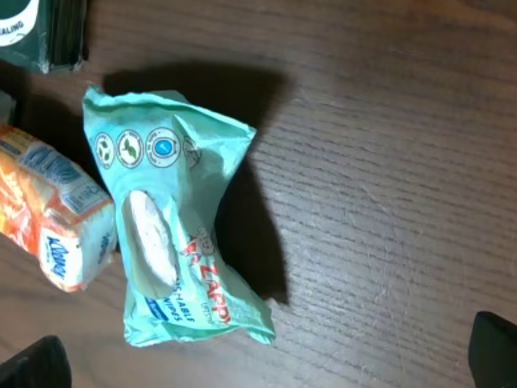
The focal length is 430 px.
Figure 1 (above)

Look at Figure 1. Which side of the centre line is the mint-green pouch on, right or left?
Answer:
left
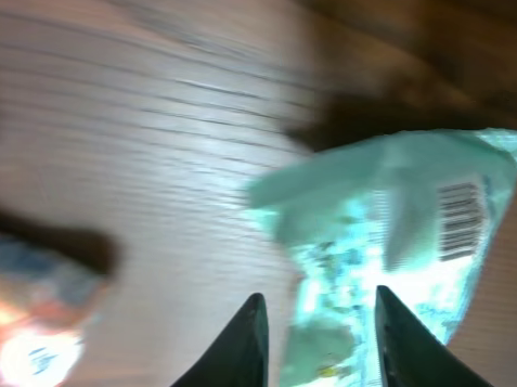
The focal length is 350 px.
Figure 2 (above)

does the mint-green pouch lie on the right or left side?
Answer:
right
